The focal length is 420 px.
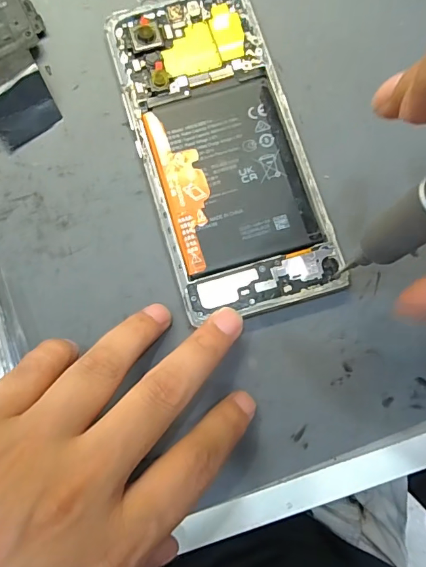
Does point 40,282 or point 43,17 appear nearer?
point 40,282

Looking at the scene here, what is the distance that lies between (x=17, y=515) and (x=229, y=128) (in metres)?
0.173

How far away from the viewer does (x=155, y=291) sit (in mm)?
190

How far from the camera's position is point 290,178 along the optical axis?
0.639 ft

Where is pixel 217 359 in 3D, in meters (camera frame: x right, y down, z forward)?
(0.001, 0.029, 0.161)

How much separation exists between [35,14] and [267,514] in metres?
0.272

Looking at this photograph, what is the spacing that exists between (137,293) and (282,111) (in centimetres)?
10.7

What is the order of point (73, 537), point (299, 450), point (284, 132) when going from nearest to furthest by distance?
1. point (73, 537)
2. point (299, 450)
3. point (284, 132)

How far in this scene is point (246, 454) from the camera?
177 mm

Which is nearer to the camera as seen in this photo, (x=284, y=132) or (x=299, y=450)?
(x=299, y=450)

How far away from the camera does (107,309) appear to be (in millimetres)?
187

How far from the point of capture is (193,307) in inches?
7.19

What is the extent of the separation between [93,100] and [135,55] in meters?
0.030

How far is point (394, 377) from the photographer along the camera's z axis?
18.6cm

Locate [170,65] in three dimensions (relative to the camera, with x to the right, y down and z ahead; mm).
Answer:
(-20, -103, 203)

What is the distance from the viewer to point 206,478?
140mm

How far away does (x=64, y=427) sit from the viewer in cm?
12.8

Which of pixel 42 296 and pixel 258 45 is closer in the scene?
pixel 42 296

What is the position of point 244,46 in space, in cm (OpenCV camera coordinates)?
(1.5, -11.3, 20.8)

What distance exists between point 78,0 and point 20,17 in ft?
0.101

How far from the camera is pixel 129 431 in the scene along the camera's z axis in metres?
0.131

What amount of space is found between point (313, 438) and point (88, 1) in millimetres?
240

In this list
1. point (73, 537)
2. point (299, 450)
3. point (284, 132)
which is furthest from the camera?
point (284, 132)
